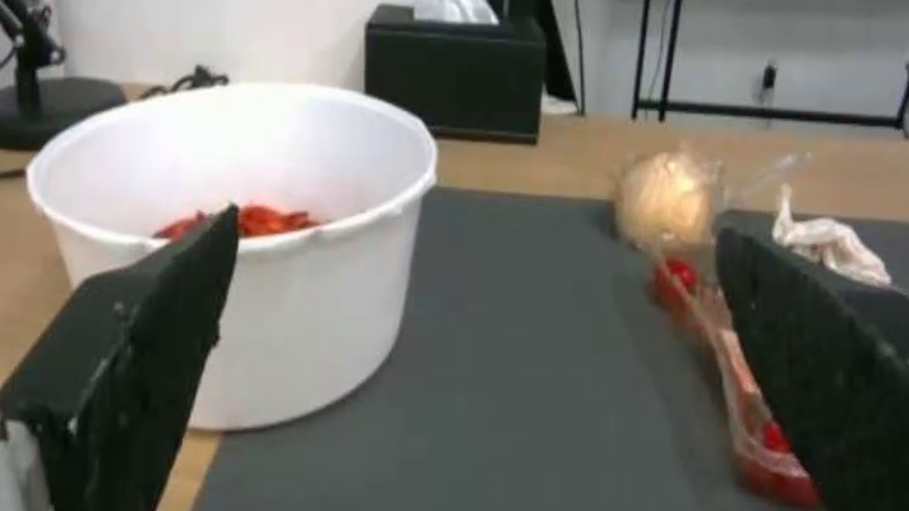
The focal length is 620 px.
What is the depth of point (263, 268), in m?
0.285
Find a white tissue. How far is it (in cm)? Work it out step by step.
Position in the image: (438, 3)
Edges: (413, 0), (490, 6)
Span in the image = √((490 − 413)² + (6 − 0)²) = 77 px
Actual span ≈ 9.1 cm
Depth = focal length × actual span ÷ span in the image = 620 × 9.1 ÷ 77 = 73.3 cm
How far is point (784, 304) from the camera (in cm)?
10.2
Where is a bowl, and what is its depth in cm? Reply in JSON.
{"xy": [310, 322], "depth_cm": 31.1}
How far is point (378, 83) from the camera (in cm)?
69.9
